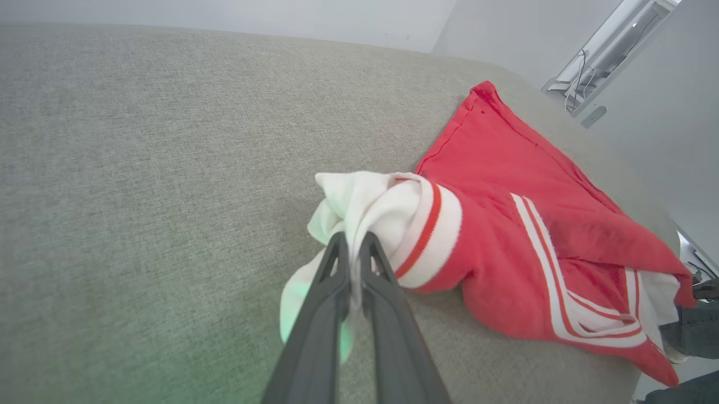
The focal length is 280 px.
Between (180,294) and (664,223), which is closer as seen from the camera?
(180,294)

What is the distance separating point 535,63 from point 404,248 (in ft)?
4.653

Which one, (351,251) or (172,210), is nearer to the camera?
(351,251)

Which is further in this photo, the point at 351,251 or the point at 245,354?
the point at 245,354

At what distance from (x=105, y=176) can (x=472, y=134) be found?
0.980 ft

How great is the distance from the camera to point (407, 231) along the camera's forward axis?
0.363 feet

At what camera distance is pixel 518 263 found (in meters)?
0.150

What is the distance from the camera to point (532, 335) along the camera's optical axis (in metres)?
0.155

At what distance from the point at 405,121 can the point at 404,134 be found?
0.070 feet

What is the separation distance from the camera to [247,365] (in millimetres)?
116

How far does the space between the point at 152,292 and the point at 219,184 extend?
0.214ft

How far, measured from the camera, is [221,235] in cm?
14.0

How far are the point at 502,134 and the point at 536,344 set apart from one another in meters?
0.230

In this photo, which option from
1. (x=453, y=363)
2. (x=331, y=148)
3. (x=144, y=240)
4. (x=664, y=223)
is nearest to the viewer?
(x=144, y=240)

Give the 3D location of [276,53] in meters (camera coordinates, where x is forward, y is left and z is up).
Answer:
(0.271, 0.084, 0.160)

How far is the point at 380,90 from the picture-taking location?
0.934 ft

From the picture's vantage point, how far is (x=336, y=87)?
0.850 ft

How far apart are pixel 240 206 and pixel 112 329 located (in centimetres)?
7.6

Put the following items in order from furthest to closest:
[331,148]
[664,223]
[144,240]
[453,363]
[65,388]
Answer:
[664,223]
[331,148]
[453,363]
[144,240]
[65,388]

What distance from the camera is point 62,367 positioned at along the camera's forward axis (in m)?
0.094

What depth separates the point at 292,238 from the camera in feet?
0.503

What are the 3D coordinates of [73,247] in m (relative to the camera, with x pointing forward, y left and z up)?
(0.115, 0.125, -0.015)

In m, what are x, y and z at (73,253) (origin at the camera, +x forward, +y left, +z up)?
(0.114, 0.124, -0.017)
